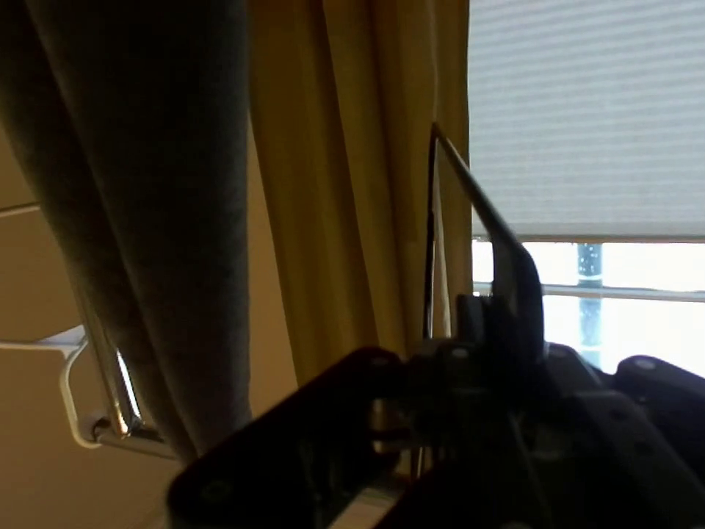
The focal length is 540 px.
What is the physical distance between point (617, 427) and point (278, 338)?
4.541ft

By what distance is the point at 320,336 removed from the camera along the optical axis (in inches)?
54.70

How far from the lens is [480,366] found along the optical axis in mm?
119

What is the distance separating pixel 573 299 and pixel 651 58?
1.868 ft

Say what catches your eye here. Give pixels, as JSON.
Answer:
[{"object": "white hanger", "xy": [16, 343]}]

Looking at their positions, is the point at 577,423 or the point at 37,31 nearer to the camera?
the point at 577,423

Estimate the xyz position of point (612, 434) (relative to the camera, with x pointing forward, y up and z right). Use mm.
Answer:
(89, -29, 44)

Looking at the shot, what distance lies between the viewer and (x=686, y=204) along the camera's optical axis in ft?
3.377

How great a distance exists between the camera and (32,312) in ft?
1.809

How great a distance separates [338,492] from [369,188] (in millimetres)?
1089

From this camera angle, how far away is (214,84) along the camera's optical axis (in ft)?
0.487

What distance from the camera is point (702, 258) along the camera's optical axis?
43.71 inches

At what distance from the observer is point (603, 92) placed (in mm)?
1024

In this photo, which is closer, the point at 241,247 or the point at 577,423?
the point at 577,423

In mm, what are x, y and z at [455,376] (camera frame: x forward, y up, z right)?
(113, -24, 22)

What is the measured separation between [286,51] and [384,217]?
412mm

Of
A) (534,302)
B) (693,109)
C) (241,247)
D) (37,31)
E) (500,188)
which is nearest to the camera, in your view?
(534,302)

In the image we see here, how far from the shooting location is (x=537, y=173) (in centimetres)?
113.5
